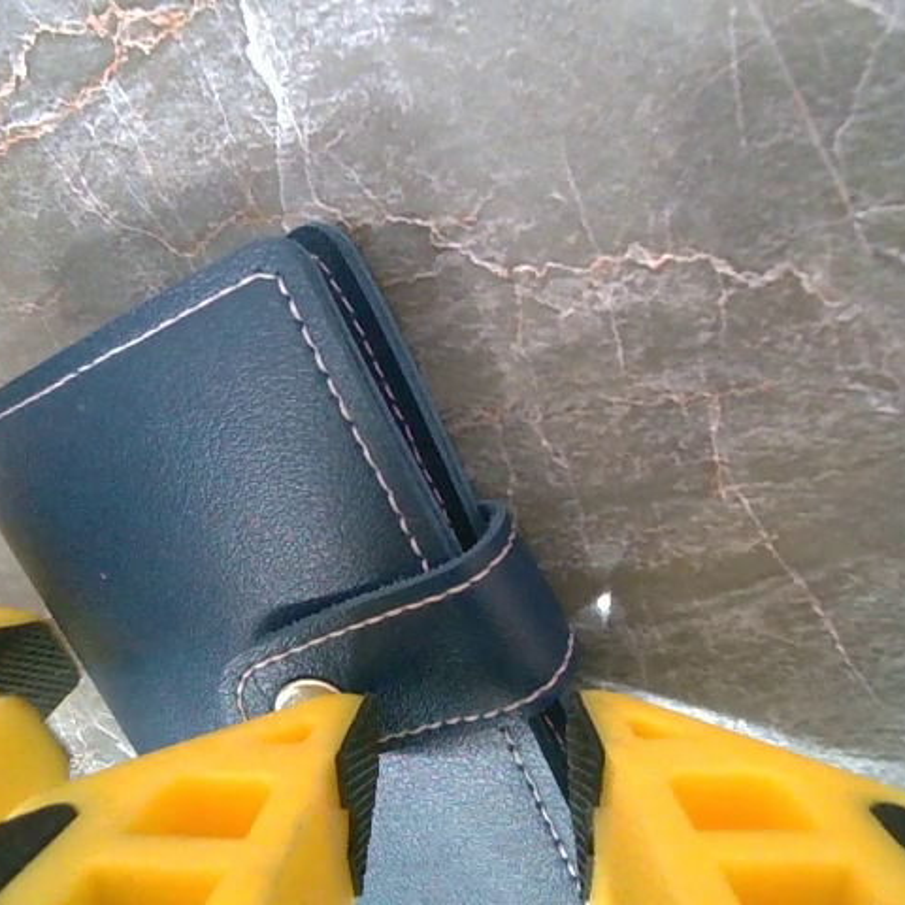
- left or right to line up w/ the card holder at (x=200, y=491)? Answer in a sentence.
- Relative to the end effector, the card holder at (x=200, y=491) falls on the left.
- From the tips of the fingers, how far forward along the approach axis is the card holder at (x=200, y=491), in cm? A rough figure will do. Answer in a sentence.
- The forward distance from the fingertips along the gripper's pointing direction to the card holder at (x=200, y=491) is 1 cm.
